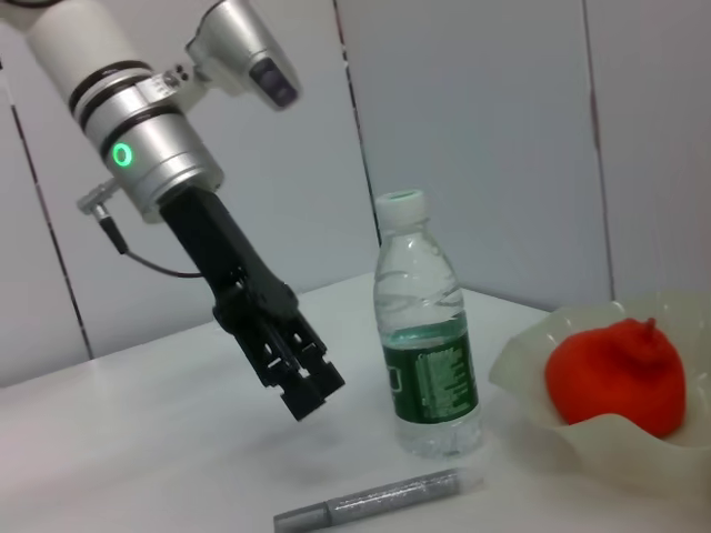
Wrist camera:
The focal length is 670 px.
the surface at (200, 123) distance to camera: 82 cm
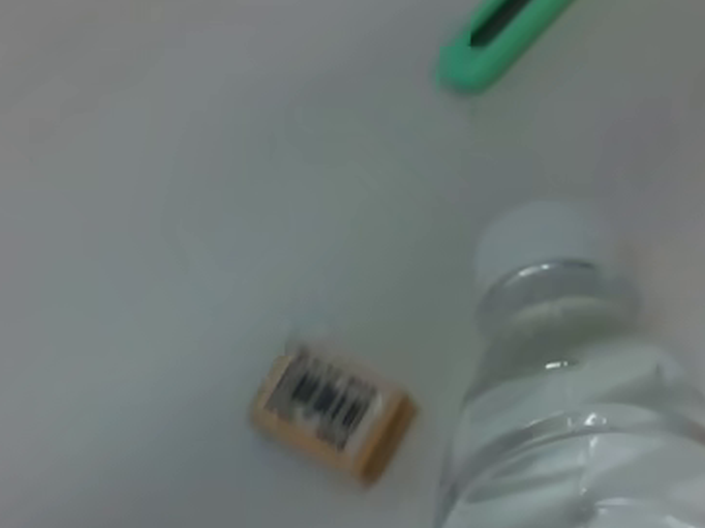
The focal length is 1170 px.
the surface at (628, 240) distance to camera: 26 cm
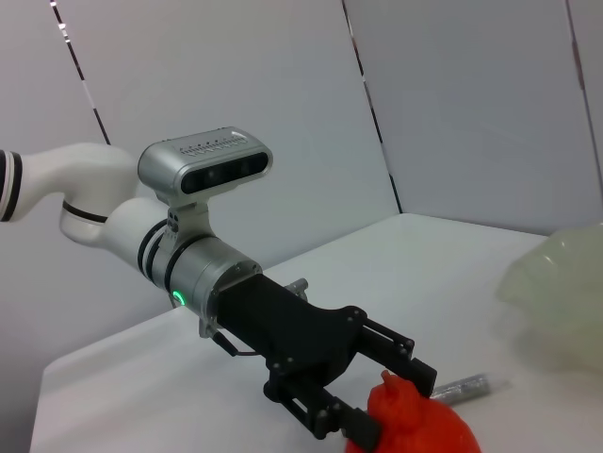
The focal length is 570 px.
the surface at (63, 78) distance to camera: 76 cm
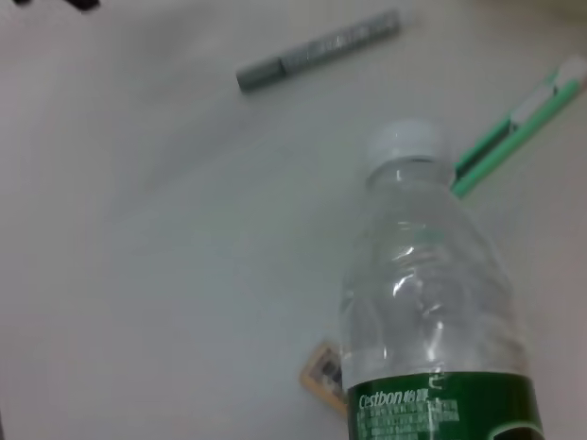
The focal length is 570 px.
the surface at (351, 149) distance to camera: 34 cm
